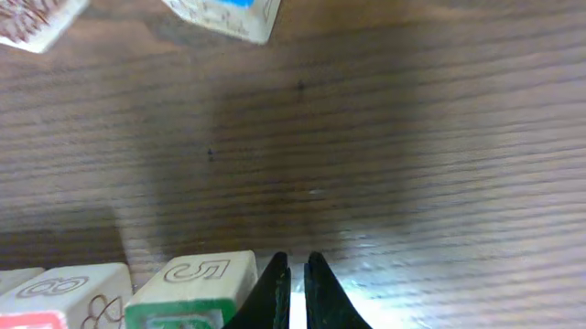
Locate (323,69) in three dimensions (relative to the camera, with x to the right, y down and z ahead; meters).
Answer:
(0.009, -0.031, 0.098)

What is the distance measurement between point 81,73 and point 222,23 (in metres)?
0.055

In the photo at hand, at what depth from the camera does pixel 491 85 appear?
0.318 ft

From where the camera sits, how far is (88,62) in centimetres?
10.0

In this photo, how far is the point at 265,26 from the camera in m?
0.088

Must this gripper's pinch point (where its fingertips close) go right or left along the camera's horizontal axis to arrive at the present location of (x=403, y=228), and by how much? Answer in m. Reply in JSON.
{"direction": "right", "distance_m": 0.039}

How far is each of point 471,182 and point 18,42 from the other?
0.498 feet

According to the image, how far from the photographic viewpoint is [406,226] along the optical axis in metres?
0.103

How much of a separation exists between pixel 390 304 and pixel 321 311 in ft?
0.190

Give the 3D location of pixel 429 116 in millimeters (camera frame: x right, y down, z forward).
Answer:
(45, -16, 99)

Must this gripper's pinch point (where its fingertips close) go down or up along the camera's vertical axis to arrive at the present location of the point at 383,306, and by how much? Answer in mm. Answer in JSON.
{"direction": "down", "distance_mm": 18}

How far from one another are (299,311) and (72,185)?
0.093 meters

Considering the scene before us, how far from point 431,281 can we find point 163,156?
0.104 m

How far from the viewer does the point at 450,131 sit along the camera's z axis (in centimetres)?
9.9

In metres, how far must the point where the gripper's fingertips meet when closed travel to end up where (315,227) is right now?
0.017

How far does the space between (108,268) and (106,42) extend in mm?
77

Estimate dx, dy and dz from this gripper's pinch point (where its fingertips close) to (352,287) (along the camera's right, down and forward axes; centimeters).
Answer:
(2.1, 1.0, 1.1)

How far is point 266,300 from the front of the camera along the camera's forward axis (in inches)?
2.52

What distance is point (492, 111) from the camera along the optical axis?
0.321 feet

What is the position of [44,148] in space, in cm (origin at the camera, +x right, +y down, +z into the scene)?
(-8.9, -0.6, 10.4)

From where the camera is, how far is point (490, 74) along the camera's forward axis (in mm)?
97

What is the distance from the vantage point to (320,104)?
9.9 cm
